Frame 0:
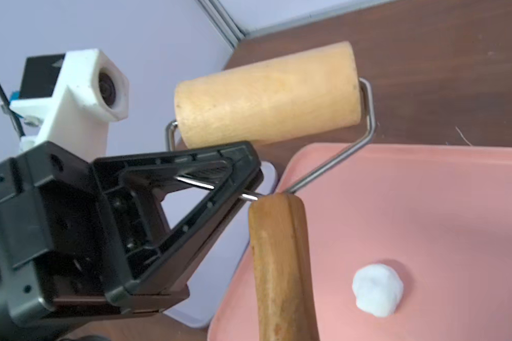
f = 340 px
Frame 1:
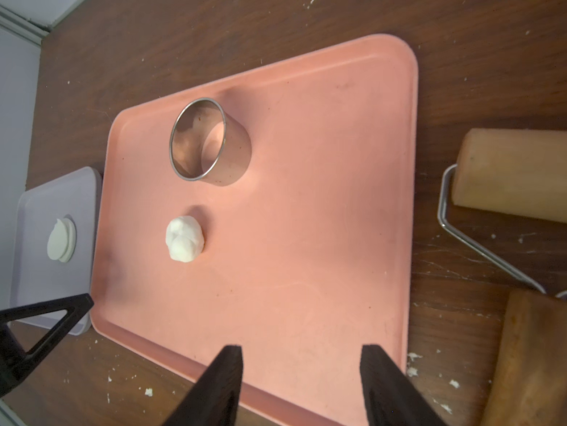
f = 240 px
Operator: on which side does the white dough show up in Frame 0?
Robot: right
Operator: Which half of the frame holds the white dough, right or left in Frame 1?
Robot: left
